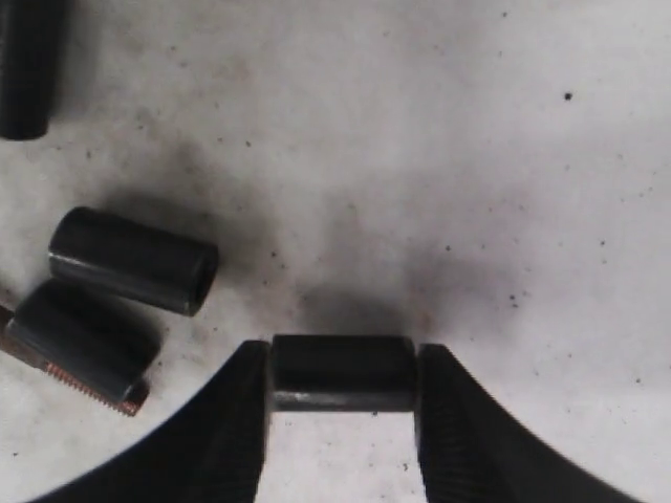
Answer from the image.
Out of the point at (557, 124) and the point at (484, 476), the one further from the camera is the point at (557, 124).
From the viewpoint of this photo, the desk seen at (503, 158) is 11.2 centimeters away.
The point at (436, 125) has a depth from the camera of 11.1 centimeters.
